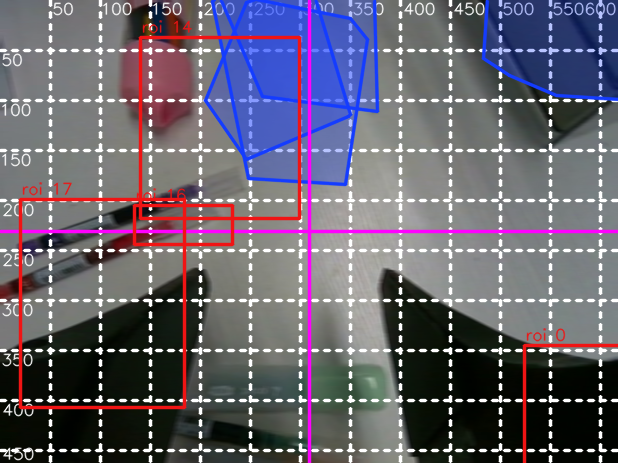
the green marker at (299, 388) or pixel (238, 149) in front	The green marker at (299, 388)
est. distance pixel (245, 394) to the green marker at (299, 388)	31 mm
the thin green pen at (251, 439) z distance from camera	205 mm
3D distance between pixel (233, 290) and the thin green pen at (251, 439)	83 mm
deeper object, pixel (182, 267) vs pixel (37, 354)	Pixel (182, 267)
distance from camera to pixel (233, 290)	229 mm
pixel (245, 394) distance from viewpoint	212 mm
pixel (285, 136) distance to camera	253 mm
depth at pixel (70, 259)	226 mm
